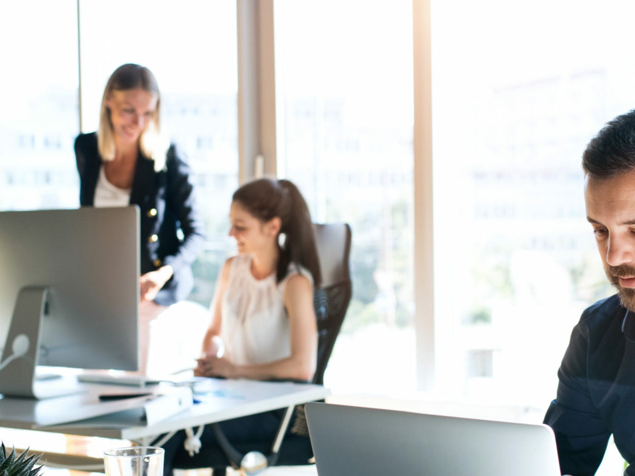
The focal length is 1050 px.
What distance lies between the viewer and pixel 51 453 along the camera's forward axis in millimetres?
3016

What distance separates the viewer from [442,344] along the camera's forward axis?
4.38 m

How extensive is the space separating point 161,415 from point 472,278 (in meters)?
2.03

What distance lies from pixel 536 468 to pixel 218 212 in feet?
13.4

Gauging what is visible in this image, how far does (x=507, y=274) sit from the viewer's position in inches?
167

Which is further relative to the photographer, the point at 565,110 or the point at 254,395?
the point at 565,110

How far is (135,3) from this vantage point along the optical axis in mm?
5222

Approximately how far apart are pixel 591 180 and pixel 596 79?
8.42 ft

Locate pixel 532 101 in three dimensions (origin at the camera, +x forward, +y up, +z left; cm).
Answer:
(418, 54, -85)

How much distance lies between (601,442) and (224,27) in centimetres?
356

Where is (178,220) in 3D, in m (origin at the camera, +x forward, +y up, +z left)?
(4.00, 0.06, 0.52)

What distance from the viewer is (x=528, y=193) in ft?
13.8

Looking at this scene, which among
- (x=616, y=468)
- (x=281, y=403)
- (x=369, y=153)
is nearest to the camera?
(x=281, y=403)

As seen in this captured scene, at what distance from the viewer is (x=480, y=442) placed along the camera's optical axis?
1.04 meters

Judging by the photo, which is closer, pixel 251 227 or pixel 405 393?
pixel 251 227

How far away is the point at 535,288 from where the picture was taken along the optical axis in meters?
4.18

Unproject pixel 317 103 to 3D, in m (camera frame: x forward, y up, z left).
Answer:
(4.71, 0.59, 0.00)

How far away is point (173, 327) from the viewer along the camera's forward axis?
5059 mm

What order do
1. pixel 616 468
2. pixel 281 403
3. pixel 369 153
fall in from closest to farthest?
pixel 281 403 → pixel 616 468 → pixel 369 153

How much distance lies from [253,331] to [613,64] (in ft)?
5.63

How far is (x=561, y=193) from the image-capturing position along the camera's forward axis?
13.5ft

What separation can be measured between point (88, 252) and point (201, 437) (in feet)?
2.53
